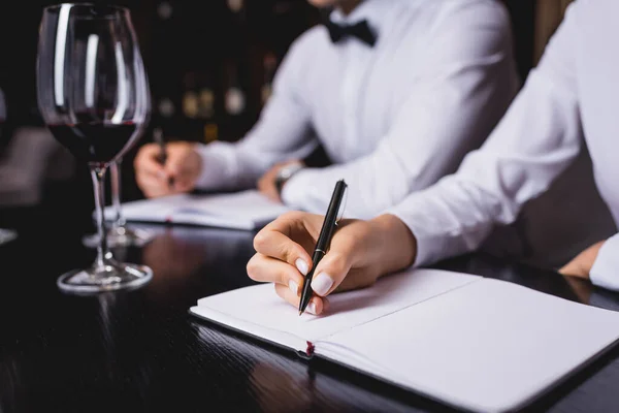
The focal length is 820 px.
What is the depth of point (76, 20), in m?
0.773
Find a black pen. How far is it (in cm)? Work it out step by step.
Pixel: (323, 242)
Edges: (299, 315), (343, 180)
Size in the image = sqrt((343 - 299)^2 + (315 - 180)^2) = 142 px
True size ≈ 12.4 cm
Depth = focal length * true size / size in the image = 820 * 12.4 / 142 = 71.6 cm
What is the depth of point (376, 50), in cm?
148.2
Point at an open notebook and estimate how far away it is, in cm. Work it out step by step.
Pixel: (204, 211)
Edges: (105, 211), (287, 209)
Size in the image = sqrt((287 - 105)^2 + (211 - 209)^2) = 182 px
True size ≈ 25.1 cm
Depth = focal length * true size / size in the image = 820 * 25.1 / 182 = 113.1 cm
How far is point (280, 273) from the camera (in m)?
0.698
